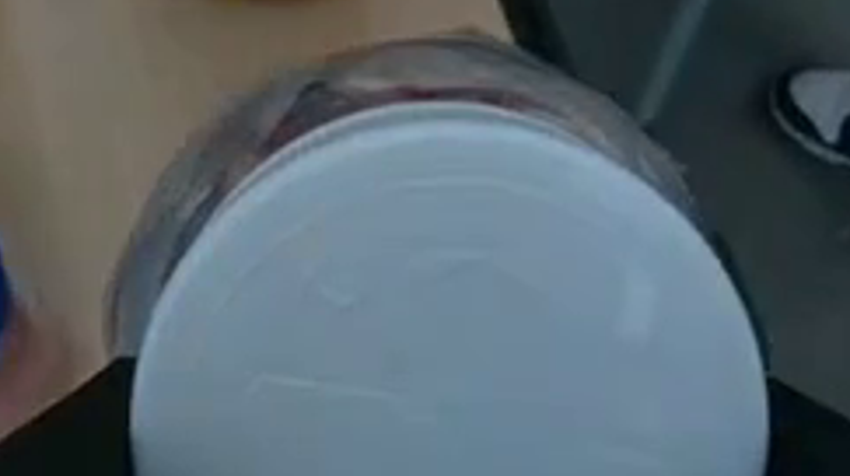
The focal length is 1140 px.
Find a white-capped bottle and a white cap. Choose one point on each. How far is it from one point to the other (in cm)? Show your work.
White-capped bottle: at (449, 428), depth ≈ 8.5 cm
White cap: at (169, 463), depth ≈ 8.6 cm
Difference in the image plane ≈ 2.1 cm
Depth difference = 8.6 - 8.5 = 0.1 cm
Straight-line distance = sqrt(difference in the image plane^2 + depth difference^2) = sqrt(2.1^2 + 0.1^2) = 2.1 cm
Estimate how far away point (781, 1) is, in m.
1.319
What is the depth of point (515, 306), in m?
0.084
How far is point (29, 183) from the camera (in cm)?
26.1
